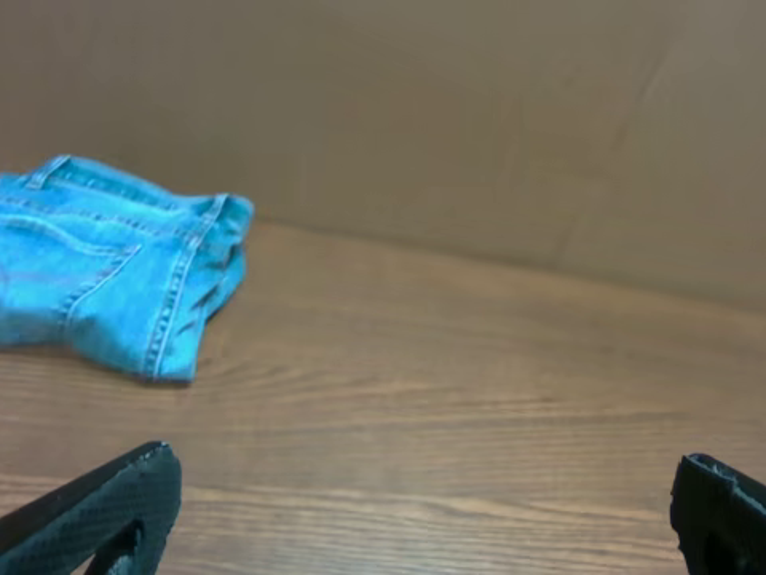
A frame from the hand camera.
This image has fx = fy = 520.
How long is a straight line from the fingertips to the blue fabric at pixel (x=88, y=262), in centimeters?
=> Distance is 43.3 centimeters.
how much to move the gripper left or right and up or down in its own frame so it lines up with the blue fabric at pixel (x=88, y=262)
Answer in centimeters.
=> You'd move 28.0 centimeters to the left and 9.5 centimeters down.
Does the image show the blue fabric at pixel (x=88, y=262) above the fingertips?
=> Yes.
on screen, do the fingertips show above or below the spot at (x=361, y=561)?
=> The fingertips appear above the spot at (x=361, y=561) in the picture.
